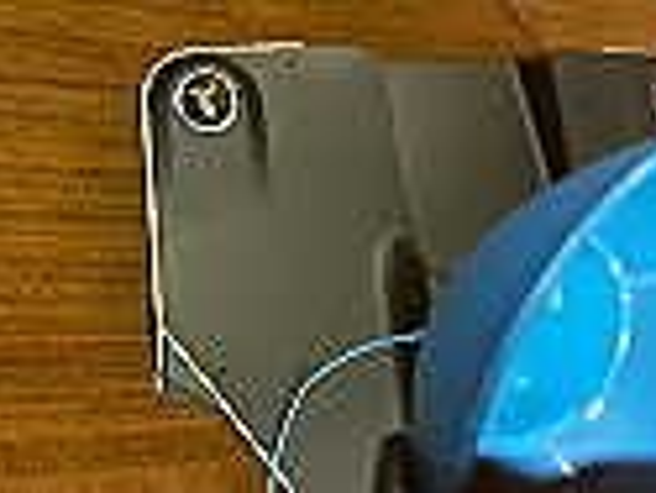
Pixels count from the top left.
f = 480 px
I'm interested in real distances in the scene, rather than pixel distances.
the spot at 107,411 distance from the spot at 307,437 = 324 mm
the spot at 348,128 distance from the spot at 600,359 = 331 mm
the spot at 648,411 distance from the spot at 495,196 = 376 mm
farther of the spot at 118,416 and the spot at 348,128 = The spot at 118,416
the spot at 495,196 distance from lens = 518 mm
